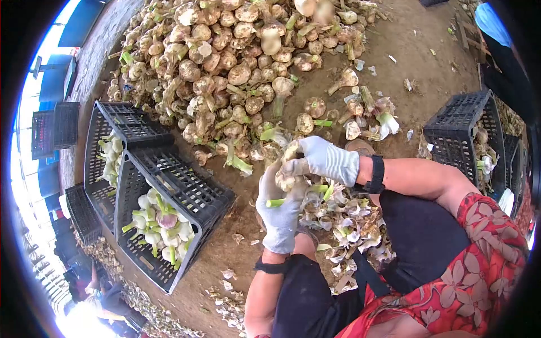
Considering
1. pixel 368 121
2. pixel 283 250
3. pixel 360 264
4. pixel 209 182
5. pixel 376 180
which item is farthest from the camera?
pixel 209 182

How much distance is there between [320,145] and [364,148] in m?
0.24

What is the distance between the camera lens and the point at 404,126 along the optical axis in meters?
0.44

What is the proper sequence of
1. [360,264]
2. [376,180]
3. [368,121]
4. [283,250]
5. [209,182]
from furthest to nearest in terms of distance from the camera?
[209,182], [368,121], [360,264], [283,250], [376,180]

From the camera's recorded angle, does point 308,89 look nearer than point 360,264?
No

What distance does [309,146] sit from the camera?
0.28 m

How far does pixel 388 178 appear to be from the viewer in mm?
233

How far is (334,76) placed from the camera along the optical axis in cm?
44.0

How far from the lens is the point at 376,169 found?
0.24 m

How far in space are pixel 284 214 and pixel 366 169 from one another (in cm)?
14.9

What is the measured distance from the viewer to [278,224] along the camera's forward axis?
0.901 ft

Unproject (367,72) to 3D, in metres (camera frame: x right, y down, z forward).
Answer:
(0.274, -0.286, 0.424)

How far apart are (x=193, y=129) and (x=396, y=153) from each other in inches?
23.91

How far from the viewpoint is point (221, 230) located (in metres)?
0.56

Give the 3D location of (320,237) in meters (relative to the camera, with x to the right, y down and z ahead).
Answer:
(0.145, 0.240, 0.534)

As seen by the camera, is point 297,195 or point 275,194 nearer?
point 297,195

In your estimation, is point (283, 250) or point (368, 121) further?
point (368, 121)

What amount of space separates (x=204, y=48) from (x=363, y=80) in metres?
0.44

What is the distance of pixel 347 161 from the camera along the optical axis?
0.823 ft

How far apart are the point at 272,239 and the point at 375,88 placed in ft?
1.63

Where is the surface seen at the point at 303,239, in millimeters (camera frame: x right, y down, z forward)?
(73, 206, 445)

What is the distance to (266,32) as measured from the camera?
1.025 feet

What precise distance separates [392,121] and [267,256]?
465 mm
